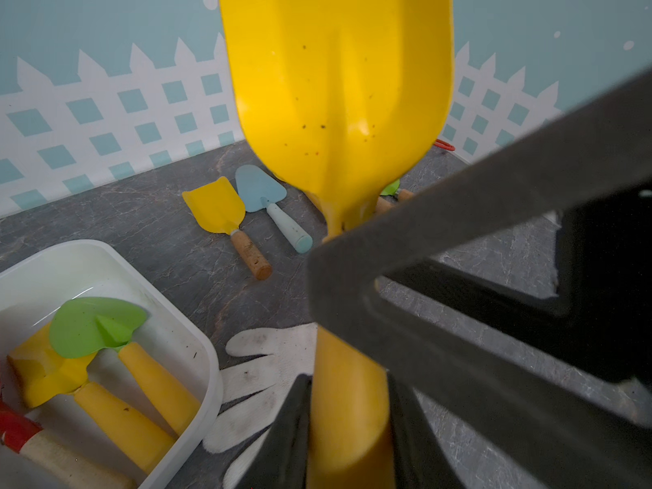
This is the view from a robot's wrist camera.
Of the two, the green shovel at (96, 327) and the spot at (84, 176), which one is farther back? spot at (84, 176)
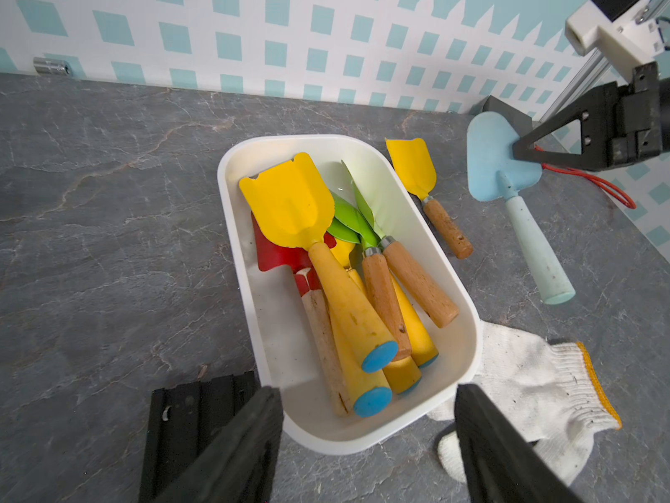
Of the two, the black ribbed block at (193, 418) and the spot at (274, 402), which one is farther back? black ribbed block at (193, 418)
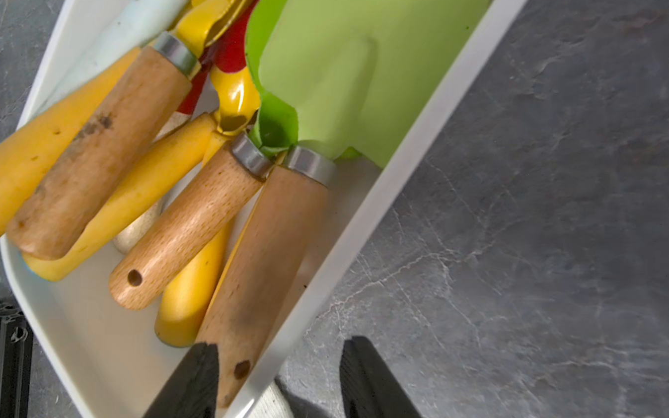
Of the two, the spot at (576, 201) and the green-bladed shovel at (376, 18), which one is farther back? spot at (576, 201)
